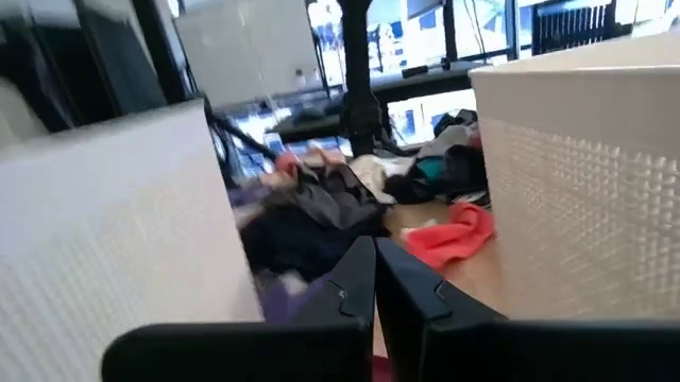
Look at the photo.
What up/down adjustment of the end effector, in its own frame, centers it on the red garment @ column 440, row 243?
down by 0.155 m

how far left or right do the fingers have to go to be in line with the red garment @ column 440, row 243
right by 0.105 m

